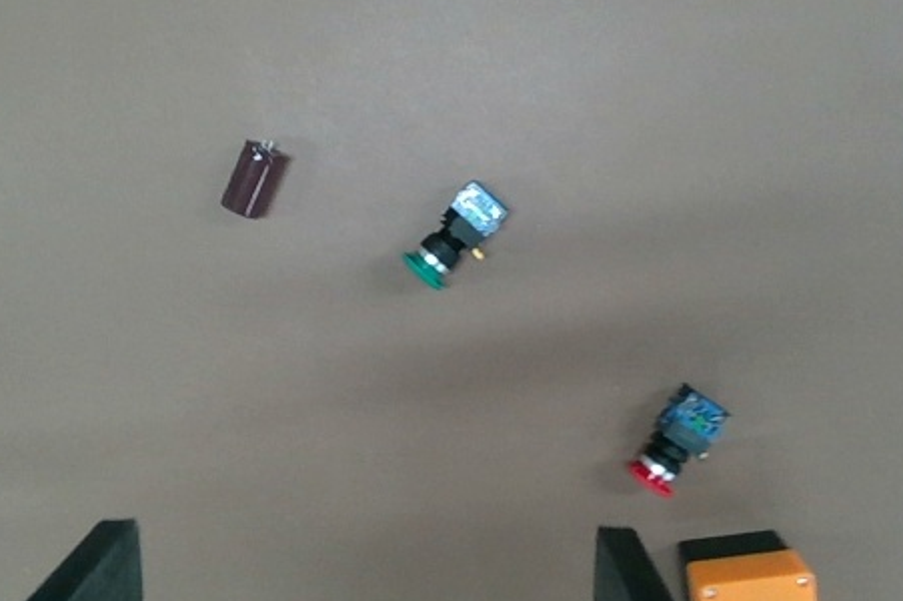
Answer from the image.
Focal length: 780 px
Question: Which way is the small dark cylinder at <257, 175> from the gripper, left or right?
Answer: Left.

Question: How far back from the lens is the small dark cylinder at <257, 175>?
Answer: Approximately 55.2 cm.

Question: Homework: in the wrist camera image, how far above or below the gripper axis is the small dark cylinder at <257, 175>?
Answer: Up 7.4 cm.

